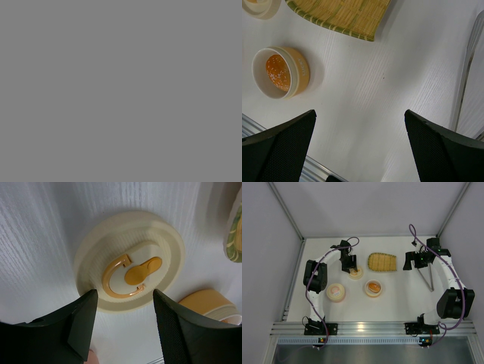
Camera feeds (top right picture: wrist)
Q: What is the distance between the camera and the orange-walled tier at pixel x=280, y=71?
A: Its depth is about 29.9 cm.
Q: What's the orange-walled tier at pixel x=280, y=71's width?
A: I'd estimate 12.2 cm.
